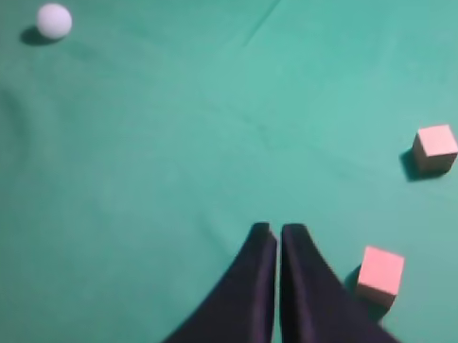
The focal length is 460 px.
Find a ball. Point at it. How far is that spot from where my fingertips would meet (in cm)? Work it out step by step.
Where the fingertips would meet: at (274, 215), depth ≈ 12.1 cm
Ball: at (55, 22), depth ≈ 56.4 cm
Ahead = object depth − fingertip depth = 56.4 − 12.1 = 44.3 cm
Right of the fingertips ≈ -26.9 cm
Down from the fingertips ≈ -14.1 cm
Total distance = √(ahead² + right² + down²) = √(44.3² + (-26.9)² + (-14.1)²) = 53.7 cm
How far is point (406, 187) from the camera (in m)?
0.44
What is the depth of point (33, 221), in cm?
43.3
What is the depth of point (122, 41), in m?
0.59
